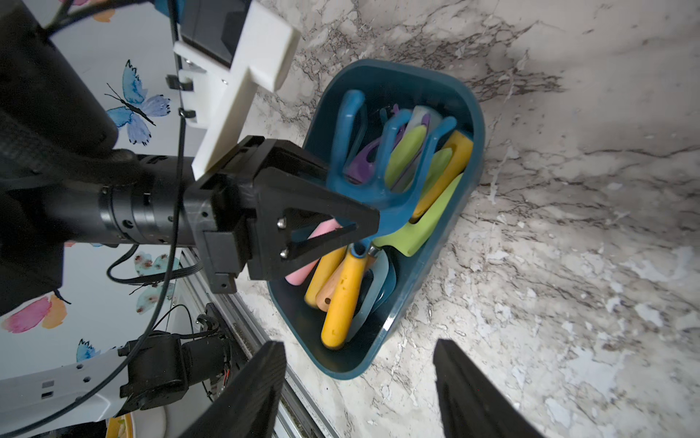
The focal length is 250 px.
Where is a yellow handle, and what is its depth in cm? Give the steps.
Position in the image: (341, 311)
Endpoints: (329, 348), (357, 258)
Apparent size = sqrt((357 - 329)**2 + (348 - 258)**2) = 94 px
True size ~ 8.6 cm
Distance from the camera = focal length * true size / apparent size = 250 * 8.6 / 94 = 22.9 cm
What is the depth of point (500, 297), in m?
0.193
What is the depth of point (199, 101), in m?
0.128
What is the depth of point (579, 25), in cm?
17.2
